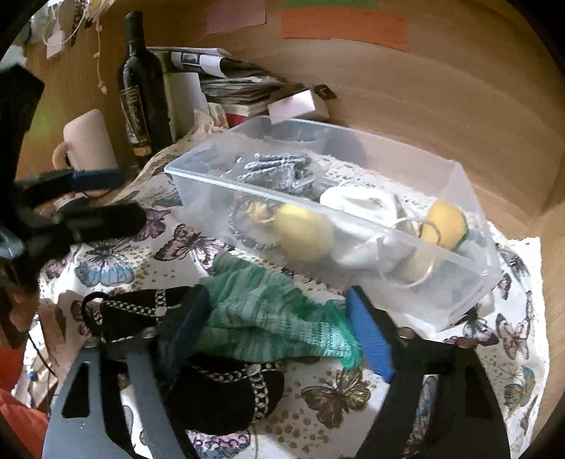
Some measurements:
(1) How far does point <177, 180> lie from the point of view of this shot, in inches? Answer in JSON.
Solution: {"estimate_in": 6.5}
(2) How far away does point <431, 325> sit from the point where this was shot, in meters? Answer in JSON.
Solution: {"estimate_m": 0.129}
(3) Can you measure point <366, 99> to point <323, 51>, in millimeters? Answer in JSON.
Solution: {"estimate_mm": 104}
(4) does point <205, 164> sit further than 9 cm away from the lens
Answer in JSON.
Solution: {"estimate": true}
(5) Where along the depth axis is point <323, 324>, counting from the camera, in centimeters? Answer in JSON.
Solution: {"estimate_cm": 10.8}
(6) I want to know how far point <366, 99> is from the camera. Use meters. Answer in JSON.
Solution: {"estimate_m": 0.269}
